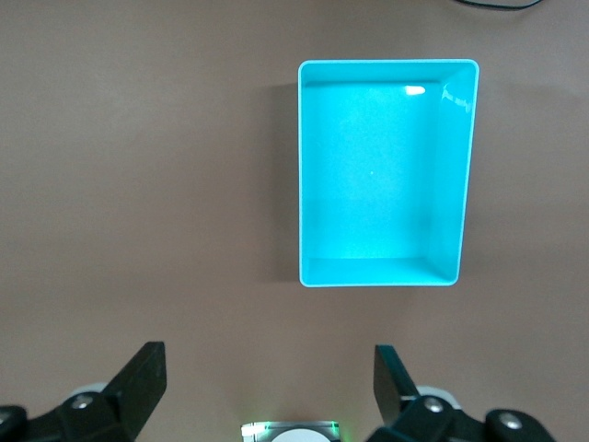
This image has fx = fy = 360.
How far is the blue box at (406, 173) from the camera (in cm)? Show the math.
Actual span: about 25.9 cm
Opposite edges: (299, 173), (468, 173)
Span in pixels = 468 - 299 = 169 px
Depth = focal length * actual span / span in pixels = 360 * 25.9 / 169 = 55.2 cm
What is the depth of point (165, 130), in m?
0.586
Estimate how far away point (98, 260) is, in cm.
63.7
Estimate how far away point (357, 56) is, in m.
0.560
